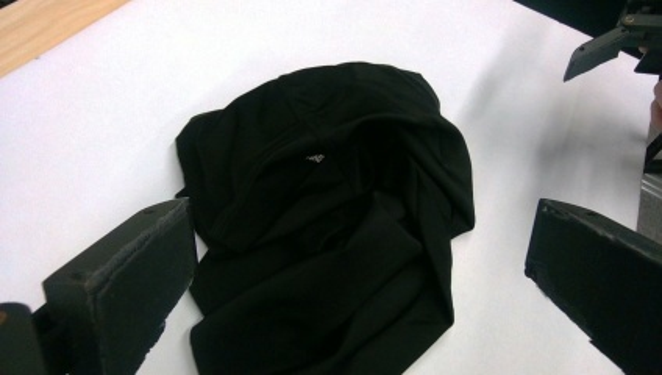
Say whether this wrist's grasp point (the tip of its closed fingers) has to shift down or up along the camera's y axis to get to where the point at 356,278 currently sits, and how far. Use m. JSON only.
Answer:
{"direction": "down", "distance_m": 0.046}

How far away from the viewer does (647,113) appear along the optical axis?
361 millimetres

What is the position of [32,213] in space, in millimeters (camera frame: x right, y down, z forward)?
(-197, 18, 222)

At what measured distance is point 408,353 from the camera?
208 mm

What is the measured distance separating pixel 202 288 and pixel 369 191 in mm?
125

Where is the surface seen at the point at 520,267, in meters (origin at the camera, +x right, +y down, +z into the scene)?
(0.148, 0.063, 0.259)

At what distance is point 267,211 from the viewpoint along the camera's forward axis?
0.216 m

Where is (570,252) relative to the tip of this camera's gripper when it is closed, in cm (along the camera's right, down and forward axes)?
(4.5, 0.8, -3.5)

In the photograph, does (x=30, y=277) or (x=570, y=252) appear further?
(x=30, y=277)

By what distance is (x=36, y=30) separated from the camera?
0.310 m

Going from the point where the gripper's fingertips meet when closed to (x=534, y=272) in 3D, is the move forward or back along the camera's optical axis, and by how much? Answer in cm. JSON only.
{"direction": "back", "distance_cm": 2.5}

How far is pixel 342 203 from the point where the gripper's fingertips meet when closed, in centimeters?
11.7

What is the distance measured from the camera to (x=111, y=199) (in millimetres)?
235

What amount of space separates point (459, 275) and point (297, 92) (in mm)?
176

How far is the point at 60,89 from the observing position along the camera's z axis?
0.266 metres

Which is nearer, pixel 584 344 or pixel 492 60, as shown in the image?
pixel 584 344

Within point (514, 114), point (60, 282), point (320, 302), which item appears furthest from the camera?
point (514, 114)

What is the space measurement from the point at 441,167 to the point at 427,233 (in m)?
0.045

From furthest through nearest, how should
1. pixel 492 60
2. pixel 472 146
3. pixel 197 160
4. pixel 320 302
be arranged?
pixel 492 60 → pixel 472 146 → pixel 197 160 → pixel 320 302

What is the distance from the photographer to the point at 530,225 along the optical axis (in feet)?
0.912

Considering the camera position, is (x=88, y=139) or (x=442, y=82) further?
(x=442, y=82)

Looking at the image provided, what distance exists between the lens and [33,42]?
0.997 feet

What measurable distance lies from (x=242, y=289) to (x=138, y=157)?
0.431 feet

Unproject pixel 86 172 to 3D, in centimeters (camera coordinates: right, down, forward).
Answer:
(-17.4, -1.0, 24.0)

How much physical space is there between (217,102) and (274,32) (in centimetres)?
10.2

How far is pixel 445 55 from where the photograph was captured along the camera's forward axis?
35.5 centimetres

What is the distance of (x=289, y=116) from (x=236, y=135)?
38mm
